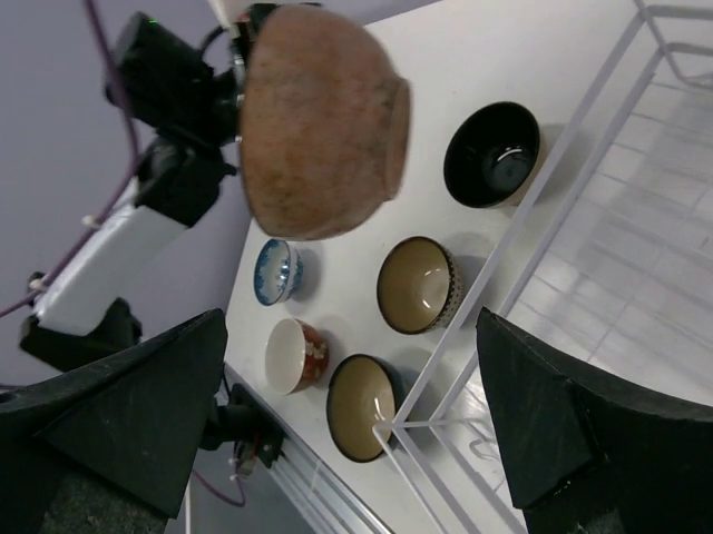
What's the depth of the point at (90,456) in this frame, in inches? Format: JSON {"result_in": 3.0}
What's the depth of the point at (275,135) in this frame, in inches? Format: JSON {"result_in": 7.8}
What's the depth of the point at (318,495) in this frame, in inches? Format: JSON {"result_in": 25.1}
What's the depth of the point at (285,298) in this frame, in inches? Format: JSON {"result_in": 29.1}
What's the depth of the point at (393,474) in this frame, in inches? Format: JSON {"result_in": 21.3}
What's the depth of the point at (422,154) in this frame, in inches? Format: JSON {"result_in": 23.8}
